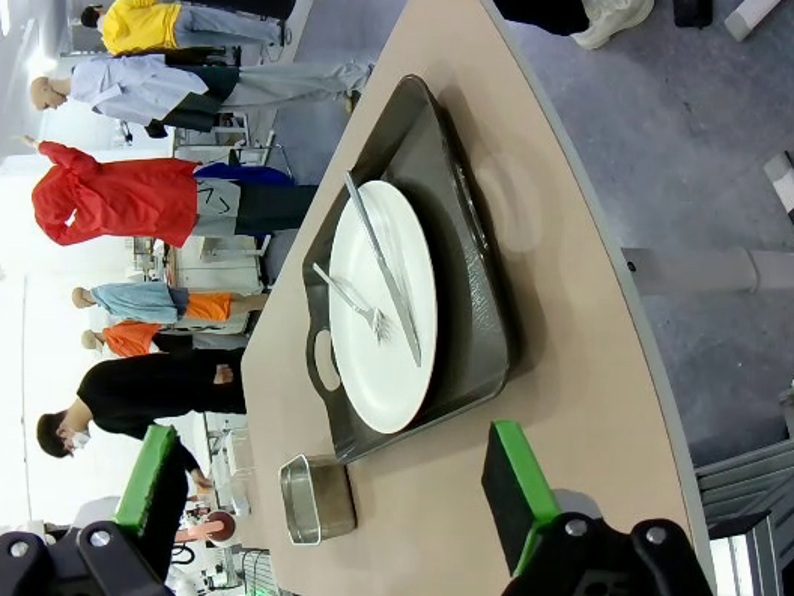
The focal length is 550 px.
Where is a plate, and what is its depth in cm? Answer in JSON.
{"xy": [385, 387], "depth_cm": 55.9}
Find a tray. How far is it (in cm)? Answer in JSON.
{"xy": [412, 148], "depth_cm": 50.3}
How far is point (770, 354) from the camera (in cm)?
87.7
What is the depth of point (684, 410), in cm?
107.5
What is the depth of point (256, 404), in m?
1.253
